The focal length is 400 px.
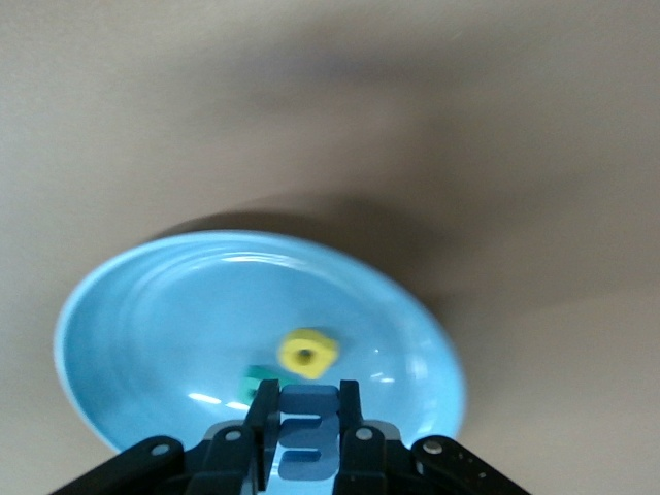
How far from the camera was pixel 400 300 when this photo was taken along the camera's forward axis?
16.3 centimetres

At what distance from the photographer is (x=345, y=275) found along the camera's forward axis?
0.556 ft

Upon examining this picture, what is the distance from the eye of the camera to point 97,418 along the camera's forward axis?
214mm

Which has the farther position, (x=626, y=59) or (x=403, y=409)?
(x=403, y=409)

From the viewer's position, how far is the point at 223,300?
189 millimetres

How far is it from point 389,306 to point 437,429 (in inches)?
3.02

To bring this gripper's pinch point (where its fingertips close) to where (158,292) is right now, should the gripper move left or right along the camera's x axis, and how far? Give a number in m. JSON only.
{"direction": "left", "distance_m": 0.072}

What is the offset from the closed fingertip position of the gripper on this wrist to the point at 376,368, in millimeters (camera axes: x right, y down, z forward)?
(32, -3, 38)

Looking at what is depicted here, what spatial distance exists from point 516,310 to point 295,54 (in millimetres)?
147

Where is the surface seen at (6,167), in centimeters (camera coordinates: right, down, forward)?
(-13.9, -3.6, 16.9)

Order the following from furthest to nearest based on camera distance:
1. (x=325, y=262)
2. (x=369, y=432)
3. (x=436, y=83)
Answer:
1. (x=325, y=262)
2. (x=436, y=83)
3. (x=369, y=432)

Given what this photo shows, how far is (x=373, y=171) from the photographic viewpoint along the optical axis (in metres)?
0.158

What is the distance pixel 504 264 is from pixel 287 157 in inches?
4.11

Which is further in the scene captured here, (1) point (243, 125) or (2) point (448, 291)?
(2) point (448, 291)

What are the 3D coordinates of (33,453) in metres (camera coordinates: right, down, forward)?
(-0.209, 0.140, 0.277)

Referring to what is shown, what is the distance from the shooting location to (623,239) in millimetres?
165

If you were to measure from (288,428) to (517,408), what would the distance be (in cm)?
14.4

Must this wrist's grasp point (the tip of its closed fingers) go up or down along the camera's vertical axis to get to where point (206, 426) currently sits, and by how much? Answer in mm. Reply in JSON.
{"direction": "down", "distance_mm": 42}

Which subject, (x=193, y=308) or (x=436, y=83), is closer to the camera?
(x=436, y=83)

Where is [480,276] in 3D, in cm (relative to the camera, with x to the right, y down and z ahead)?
(6.6, 1.1, 17.9)

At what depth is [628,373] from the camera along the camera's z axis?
202 mm

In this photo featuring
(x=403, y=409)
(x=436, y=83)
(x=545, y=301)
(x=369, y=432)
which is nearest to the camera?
(x=369, y=432)

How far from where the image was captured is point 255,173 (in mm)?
162

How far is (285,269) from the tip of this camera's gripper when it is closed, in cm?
5.7

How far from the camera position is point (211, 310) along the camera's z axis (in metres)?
0.194

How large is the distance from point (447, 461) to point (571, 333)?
0.125m

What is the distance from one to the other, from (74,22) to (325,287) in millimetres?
136
